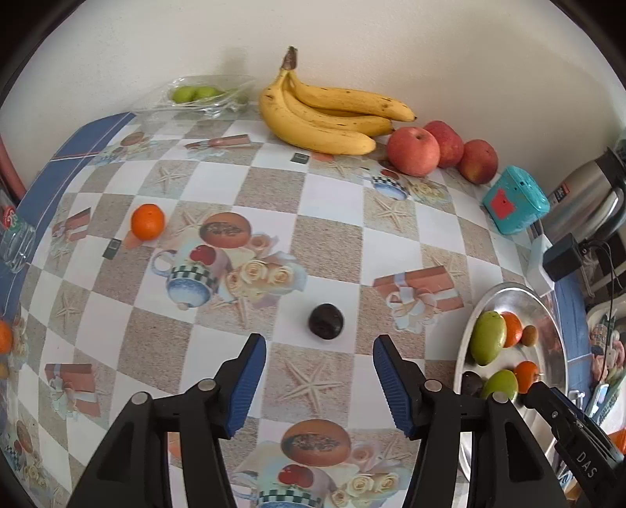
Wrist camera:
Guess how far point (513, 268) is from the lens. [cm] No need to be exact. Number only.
26
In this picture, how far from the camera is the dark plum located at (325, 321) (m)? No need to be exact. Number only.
0.17
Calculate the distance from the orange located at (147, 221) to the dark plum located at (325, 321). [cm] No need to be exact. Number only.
19
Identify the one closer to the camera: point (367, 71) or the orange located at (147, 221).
orange located at (147, 221)
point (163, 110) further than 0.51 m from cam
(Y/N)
N.
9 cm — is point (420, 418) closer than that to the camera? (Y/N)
Y.
